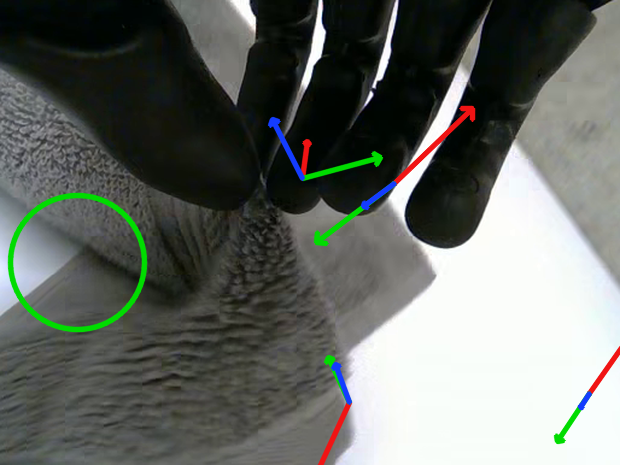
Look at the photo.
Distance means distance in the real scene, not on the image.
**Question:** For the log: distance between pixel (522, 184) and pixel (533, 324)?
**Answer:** Roughly 22.5 centimetres.

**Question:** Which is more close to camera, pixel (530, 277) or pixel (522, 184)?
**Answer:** Pixel (530, 277), it seems.

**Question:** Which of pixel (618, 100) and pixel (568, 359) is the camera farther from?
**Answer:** Pixel (618, 100) is further away.

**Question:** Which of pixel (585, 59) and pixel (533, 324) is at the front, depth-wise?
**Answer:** Pixel (533, 324) is nearer.

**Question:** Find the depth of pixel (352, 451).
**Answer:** Maybe 22.8 centimetres.

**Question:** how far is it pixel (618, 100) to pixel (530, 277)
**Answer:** 26.6 centimetres

